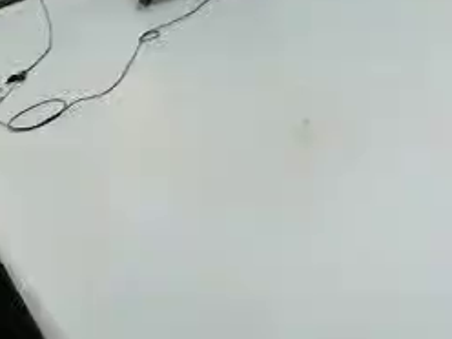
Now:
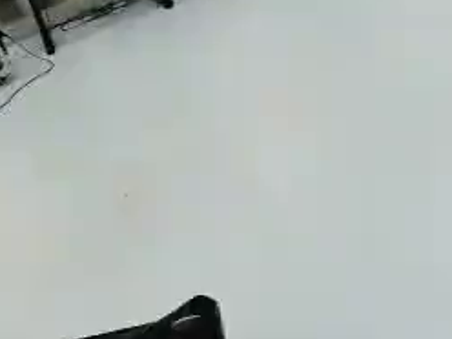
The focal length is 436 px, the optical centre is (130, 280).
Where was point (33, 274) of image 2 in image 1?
[195, 180]
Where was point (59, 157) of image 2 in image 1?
[242, 72]
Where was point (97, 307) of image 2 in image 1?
[253, 222]
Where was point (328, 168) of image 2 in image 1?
out of view
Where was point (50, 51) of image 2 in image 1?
out of view
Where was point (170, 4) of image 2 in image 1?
out of view
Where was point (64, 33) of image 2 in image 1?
out of view
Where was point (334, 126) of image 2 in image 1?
out of view
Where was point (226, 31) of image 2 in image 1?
out of view
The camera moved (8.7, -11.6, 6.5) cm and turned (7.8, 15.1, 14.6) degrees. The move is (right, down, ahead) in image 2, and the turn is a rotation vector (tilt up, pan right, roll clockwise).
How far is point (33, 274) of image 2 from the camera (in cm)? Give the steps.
Same point in image 1: (195, 180)
Lens distortion: small
Without the rotation = (195, 180) rotated by (-7.8, -15.1, -14.6) degrees = (61, 242)
Parallax in y = 242 - 274 = -32 px
Pixels from centre = 242 - 280 = -38 px
Depth = (focal length × move down - pixels from centre × move ahead) / parallax = (436 × (-11.6) - (-38) × 6.5) / (-32) = (-5057.6 - (-247)) / (-32) = -4810.6 / (-32) = 150.3 cm
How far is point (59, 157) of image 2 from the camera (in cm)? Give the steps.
Same point in image 1: (242, 72)
Lens distortion: small
Without the rotation = (242, 72) rotated by (-7.8, -15.1, -14.6) degrees = (79, 138)
Parallax in x = 79 - 59 = 20 px
Pixels from centre = 79 - 130 = -51 px
Depth = (focal length × move right - pixels from centre × move ahead) / parallax = (436 × 8.7 - (-51) × 6.5) / 20 = (3793.2 - (-331.5)) / 20 = 4124.7 / 20 = 206.2 cm
